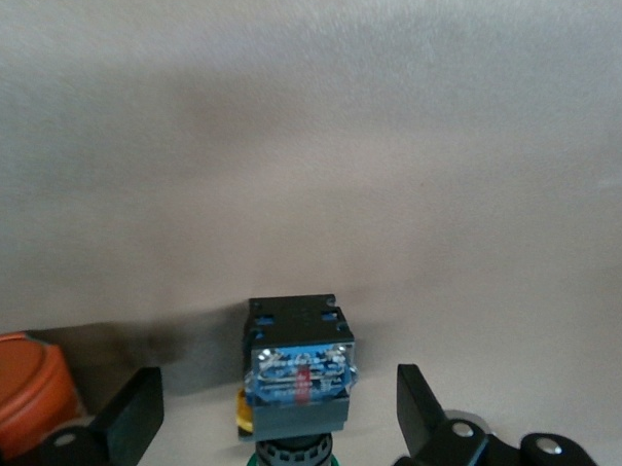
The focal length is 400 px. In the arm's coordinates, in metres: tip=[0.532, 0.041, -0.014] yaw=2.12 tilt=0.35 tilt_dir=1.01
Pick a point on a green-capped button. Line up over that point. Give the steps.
Green-capped button: pixel (299, 368)
Where the gripper would land: (282, 374)
Error right in the image ≈ 0.004 m
Error up in the image ≈ 0.029 m
Image right, in the arm's axes = (cos(yaw), sin(yaw)) = (cos(2.12), sin(2.12)) = (-0.522, 0.853)
Image up, in the arm's axes = (-sin(yaw), cos(yaw)) = (-0.853, -0.522)
Move = error right × image right + error up × image up = 0.004 × (-0.522, 0.853) + 0.029 × (-0.853, -0.522) = (-0.027, -0.012) m
Goal = tip + move = (0.532, 0.041) + (-0.027, -0.012) = (0.505, 0.029) m
Length of the move = √((-0.027)² + (-0.012)²) = 0.030 m
Lined up before moving (within 0.02 m)? 0.030 ≥ 0.02, so no
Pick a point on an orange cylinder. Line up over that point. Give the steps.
Orange cylinder: pixel (16, 388)
Where the gripper would land: (282, 374)
Error right in the image ≈ -0.079 m
Error up in the image ≈ 0.034 m (as if seen from straight overhead; perspective puts the point's pixel below the landing spot)
Image right, in the arm's axes = (cos(yaw), sin(yaw)) = (cos(2.12), sin(2.12)) = (-0.522, 0.853)
Image up, in the arm's axes = (-sin(yaw), cos(yaw)) = (-0.853, -0.522)
Move = error right × image right + error up × image up = -0.079 × (-0.522, 0.853) + 0.034 × (-0.853, -0.522) = (0.012, -0.085) m
Goal = tip + move = (0.532, 0.041) + (0.012, -0.085) = (0.544, -0.044) m
Length of the move = √(0.012² + (-0.085)²) = 0.086 m
Lined up before moving (within 0.02 m)? 0.086 ≥ 0.02, so no
